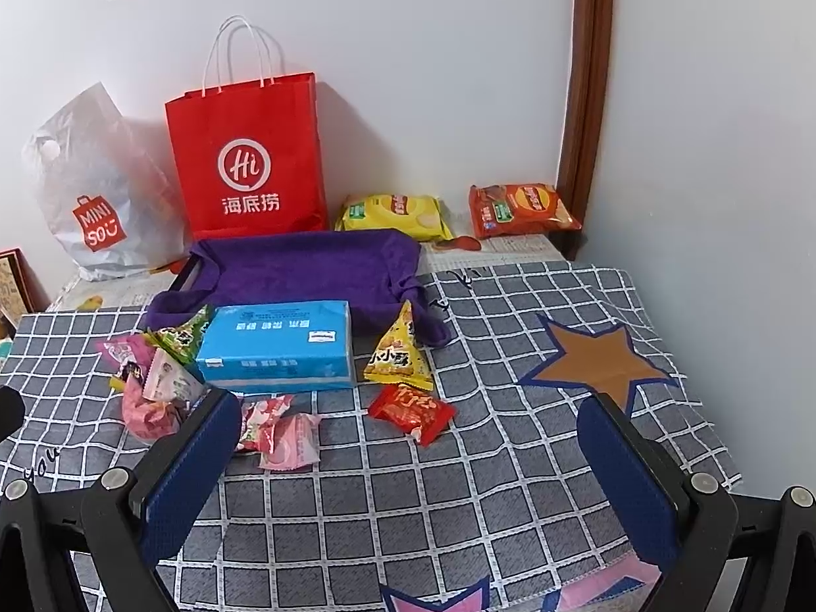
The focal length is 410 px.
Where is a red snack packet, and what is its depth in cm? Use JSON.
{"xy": [421, 414], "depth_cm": 35.1}
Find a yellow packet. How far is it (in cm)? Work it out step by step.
Location: (414, 215)
Edges: (340, 215), (442, 218)
Span in the image = √((442 − 340)² + (218 − 215)²) = 102 px
Actual span ≈ 17.0 cm
Depth = focal length × actual span ÷ span in the image = 410 × 17.0 ÷ 102 = 68.3 cm
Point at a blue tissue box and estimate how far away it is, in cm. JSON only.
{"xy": [268, 346], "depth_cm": 37.2}
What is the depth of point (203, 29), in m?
0.50
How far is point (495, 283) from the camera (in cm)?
55.6
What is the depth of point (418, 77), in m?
0.62
